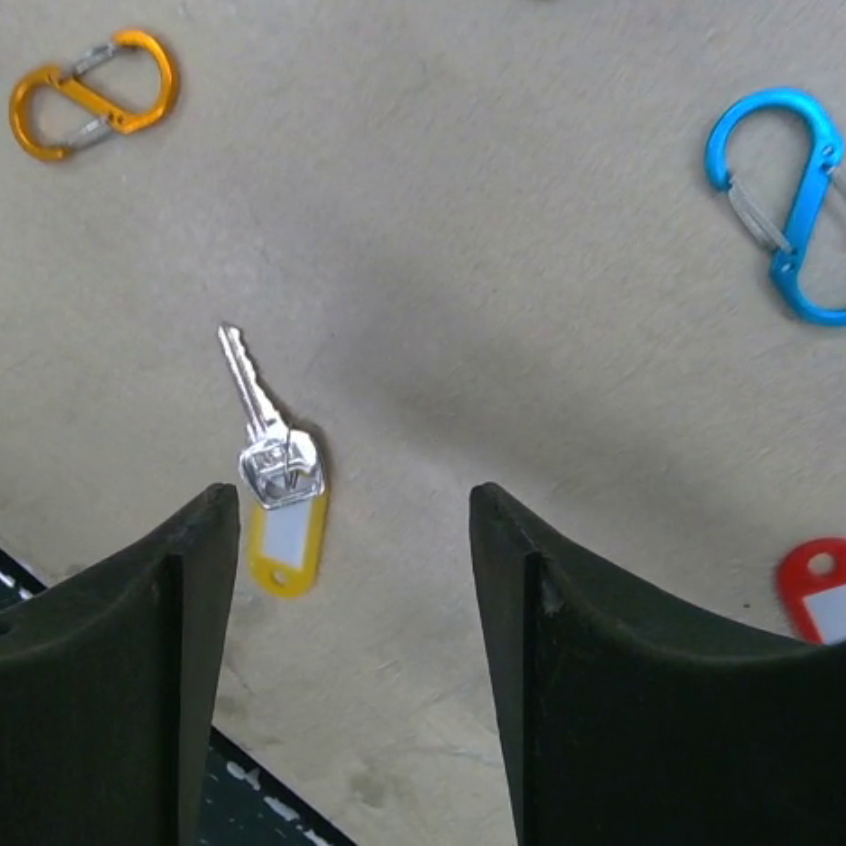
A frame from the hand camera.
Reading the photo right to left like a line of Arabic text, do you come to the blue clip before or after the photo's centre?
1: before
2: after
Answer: 1
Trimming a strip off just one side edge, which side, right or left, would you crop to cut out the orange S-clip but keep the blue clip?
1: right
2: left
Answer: 2
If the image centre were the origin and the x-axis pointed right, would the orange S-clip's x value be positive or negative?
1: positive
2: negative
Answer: 2
